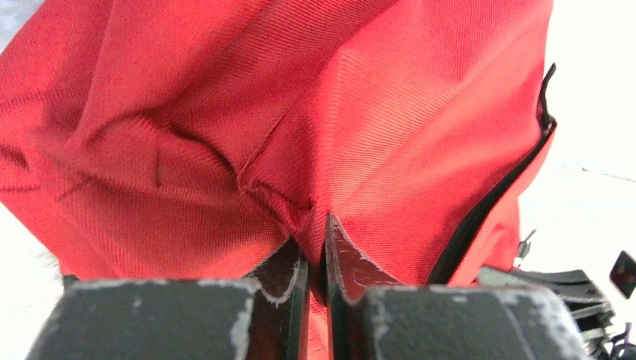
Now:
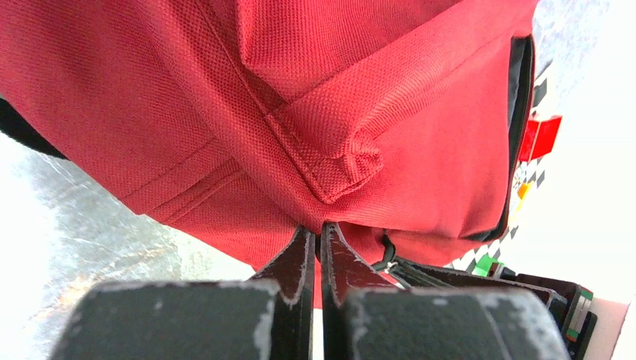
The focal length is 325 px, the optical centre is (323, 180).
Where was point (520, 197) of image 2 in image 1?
hidden
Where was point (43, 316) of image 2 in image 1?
out of view
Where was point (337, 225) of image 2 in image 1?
on the gripper
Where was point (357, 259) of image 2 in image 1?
on the gripper
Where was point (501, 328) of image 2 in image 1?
on the gripper
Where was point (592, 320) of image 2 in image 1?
out of view
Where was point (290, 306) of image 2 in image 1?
on the gripper
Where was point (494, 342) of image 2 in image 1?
on the gripper
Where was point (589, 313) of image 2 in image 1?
out of view
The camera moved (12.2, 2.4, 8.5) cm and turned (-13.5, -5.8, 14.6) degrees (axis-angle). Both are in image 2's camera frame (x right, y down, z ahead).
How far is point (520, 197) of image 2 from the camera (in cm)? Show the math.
In image 1: hidden, so can't triangulate
Depth by eye ≈ 53.5 cm
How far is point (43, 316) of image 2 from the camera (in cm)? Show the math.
In image 1: out of view, so can't triangulate
Depth by eye ≈ 18.7 cm
